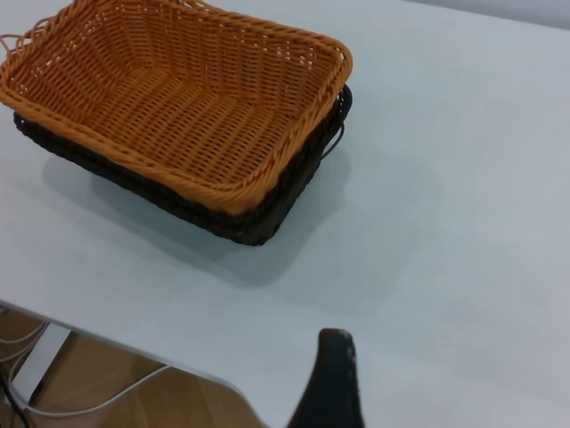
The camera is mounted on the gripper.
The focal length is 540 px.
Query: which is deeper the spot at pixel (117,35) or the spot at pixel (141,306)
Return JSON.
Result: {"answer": "spot at pixel (117,35)"}
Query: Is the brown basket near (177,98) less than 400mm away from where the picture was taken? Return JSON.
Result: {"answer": false}
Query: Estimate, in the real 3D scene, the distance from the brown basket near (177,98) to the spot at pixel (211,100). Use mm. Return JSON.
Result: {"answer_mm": 39}
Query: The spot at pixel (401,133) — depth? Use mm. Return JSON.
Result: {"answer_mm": 590}
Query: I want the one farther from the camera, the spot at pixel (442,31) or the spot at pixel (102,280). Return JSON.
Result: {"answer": "spot at pixel (442,31)"}
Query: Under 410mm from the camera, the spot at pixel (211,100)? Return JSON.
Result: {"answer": false}
